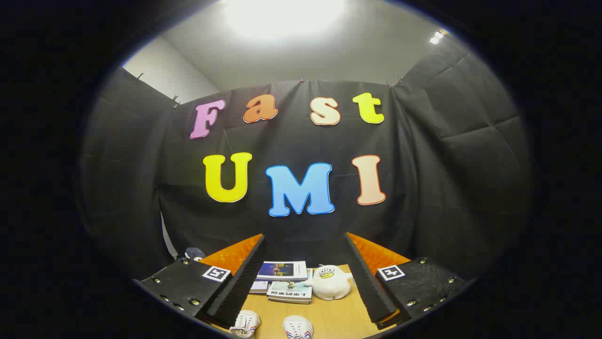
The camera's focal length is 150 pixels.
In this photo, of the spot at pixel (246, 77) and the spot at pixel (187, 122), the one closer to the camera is the spot at pixel (187, 122).
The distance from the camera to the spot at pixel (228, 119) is 32.3 inches.
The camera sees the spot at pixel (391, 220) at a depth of 29.4 inches.
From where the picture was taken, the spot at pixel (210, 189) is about 30.3 inches away.
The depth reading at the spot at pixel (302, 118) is 32.0 inches.
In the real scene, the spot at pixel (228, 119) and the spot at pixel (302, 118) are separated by 18.6 inches, point to point.
